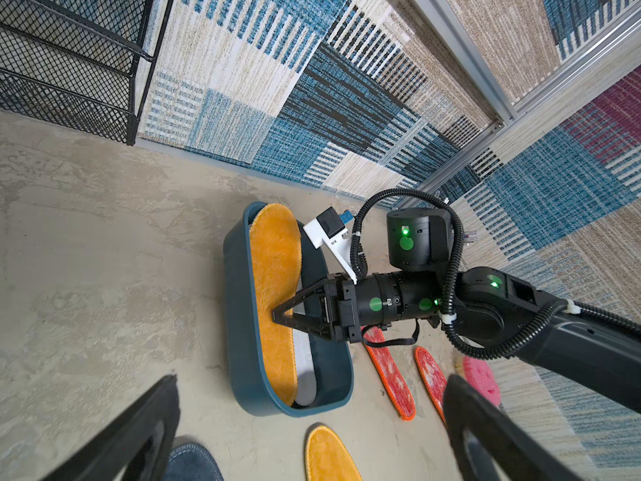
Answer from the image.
(1) Measure how far the surface at 582,299 and the surface at 280,180 are from each other. I need it in cm. Digits only.
Solution: 69.9
(2) Work out which of the surface at 40,267 and the surface at 25,99 is closer to the camera.
Solution: surface at 40,267
(3) Is the surface at 280,180 at less than 24 cm from the camera? Yes or no?
Solution: no
(4) The surface at 25,99 from the surface at 235,112, distance? I need it in cm. Digits only.
Solution: 25.5
(5) how far away is the surface at 550,151 from the camera in this shot
I need it in cm. Digits only.
Solution: 65.7
